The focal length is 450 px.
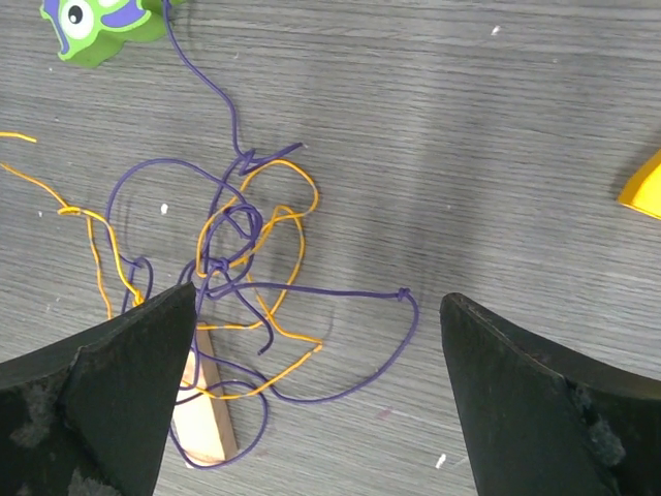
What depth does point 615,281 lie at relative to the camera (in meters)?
0.185

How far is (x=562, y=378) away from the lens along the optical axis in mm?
77

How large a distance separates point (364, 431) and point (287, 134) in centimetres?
15.0

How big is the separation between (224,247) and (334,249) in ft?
0.186

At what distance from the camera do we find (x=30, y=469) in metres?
0.067

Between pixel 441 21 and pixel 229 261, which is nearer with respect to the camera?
pixel 441 21

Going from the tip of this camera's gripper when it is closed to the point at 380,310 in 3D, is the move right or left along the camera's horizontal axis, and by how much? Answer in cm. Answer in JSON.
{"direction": "right", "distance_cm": 2.8}

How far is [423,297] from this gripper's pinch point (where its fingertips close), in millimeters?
73

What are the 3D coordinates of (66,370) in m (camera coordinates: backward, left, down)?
(-0.079, 0.048, 0.022)

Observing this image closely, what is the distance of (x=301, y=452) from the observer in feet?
0.765

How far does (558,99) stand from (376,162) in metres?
0.077

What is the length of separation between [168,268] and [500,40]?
189mm

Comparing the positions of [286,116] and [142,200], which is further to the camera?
[142,200]

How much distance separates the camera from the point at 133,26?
0.198 meters

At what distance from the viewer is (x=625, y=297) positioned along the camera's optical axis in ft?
0.606

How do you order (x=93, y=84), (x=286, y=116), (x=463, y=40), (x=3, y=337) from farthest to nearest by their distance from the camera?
(x=3, y=337)
(x=93, y=84)
(x=286, y=116)
(x=463, y=40)

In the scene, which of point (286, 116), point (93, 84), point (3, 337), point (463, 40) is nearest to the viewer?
point (463, 40)

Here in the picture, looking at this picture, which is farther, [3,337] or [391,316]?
[3,337]

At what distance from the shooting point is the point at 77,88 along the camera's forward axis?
0.230 m

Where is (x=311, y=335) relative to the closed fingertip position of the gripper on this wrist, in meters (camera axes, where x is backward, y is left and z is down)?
(-0.072, 0.005, 0.026)

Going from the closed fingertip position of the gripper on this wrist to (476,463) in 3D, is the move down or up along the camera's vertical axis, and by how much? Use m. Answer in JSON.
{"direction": "down", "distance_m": 0.039}

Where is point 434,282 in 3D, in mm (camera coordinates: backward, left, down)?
(-203, -47, 16)

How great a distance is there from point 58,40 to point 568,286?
27.5cm

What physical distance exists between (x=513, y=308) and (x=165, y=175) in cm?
17.9

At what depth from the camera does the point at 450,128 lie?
19.0cm

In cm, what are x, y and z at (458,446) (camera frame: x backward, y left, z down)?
(-21.3, -6.1, 9.5)

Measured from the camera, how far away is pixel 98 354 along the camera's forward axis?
88 millimetres
